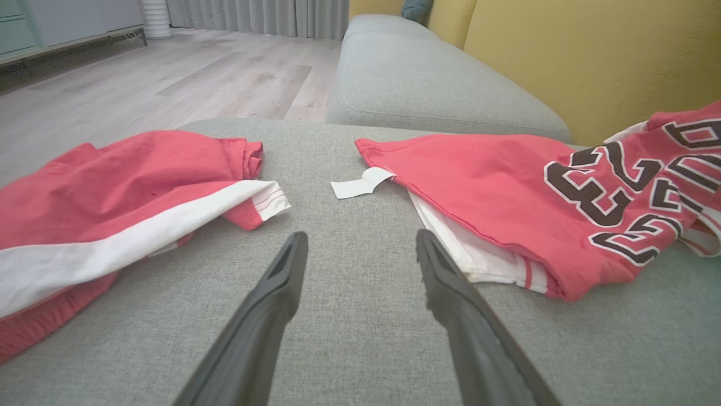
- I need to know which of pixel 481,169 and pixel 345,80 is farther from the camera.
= pixel 345,80
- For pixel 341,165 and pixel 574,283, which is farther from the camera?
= pixel 341,165
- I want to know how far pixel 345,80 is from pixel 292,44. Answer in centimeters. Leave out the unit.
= 256.7
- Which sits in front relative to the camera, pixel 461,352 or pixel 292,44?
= pixel 461,352
